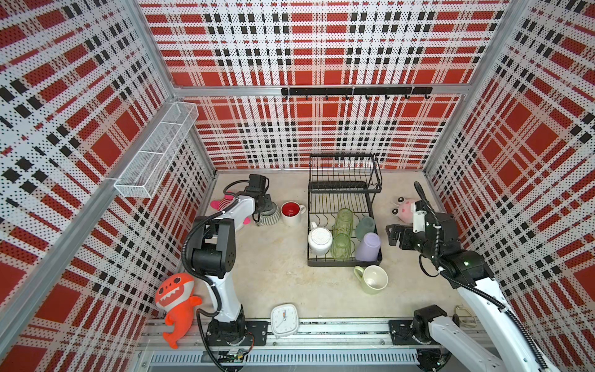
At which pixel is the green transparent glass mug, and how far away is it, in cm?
(340, 247), 84.8 cm
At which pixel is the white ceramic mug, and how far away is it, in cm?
(320, 239), 85.3 cm
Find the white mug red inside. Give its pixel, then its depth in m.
(291, 212), 1.034 m
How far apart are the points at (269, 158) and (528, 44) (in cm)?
108.5
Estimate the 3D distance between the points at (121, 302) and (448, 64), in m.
1.367
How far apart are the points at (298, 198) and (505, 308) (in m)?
0.832
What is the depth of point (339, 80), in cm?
90.5
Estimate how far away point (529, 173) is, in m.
0.692
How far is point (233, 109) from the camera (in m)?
1.003
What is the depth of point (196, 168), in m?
1.139
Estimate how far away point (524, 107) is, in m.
0.705
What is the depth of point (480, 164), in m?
0.888
